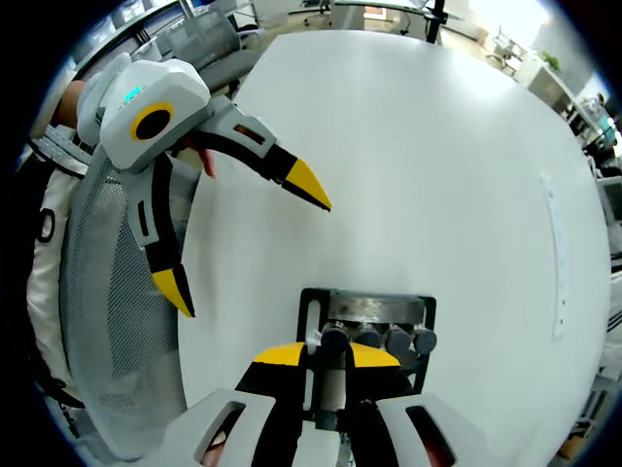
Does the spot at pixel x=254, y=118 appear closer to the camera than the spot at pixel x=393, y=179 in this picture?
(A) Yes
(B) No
(A)
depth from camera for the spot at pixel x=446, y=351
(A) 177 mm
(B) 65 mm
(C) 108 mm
(A)
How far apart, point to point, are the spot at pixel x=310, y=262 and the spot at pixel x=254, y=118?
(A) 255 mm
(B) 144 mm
(B)
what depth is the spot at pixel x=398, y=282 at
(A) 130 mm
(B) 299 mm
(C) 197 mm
(C)
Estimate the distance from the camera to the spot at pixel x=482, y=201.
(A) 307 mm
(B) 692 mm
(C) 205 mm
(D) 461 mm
(C)
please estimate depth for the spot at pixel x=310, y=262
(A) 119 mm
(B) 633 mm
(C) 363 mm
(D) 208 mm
(D)
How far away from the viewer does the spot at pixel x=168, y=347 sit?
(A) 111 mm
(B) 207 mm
(B)
